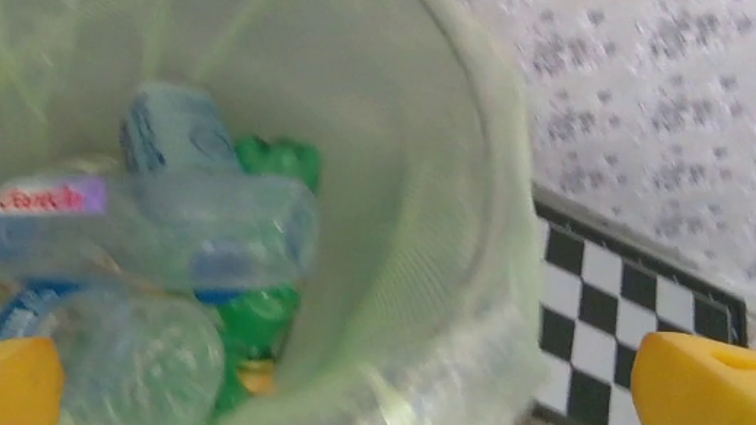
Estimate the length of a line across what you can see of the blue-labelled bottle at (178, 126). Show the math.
True size ≈ 6.6 cm
Endpoints: (119, 129), (224, 125)
Size in pixels = √((224 - 119)² + (129 - 125)²) = 105 px
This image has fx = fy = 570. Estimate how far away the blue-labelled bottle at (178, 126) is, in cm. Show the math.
Depth = focal length × true size / size in pixels = 570 × 6.6 / 105 = 35.8 cm
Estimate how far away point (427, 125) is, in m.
0.285
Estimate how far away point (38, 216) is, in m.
0.262
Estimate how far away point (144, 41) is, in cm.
35.2
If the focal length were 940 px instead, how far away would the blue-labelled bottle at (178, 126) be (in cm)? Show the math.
Depth = focal length × true size / size in pixels = 940 × 6.6 / 105 = 59.1 cm
